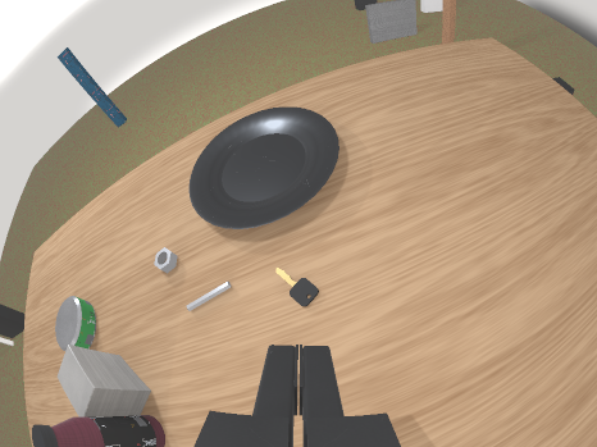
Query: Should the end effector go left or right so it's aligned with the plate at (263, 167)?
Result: left
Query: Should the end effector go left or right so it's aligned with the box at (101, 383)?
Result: left
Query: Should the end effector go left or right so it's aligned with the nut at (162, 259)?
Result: left
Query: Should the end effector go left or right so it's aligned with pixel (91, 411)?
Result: left
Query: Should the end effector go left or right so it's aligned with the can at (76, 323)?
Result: left
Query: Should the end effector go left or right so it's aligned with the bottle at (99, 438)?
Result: left
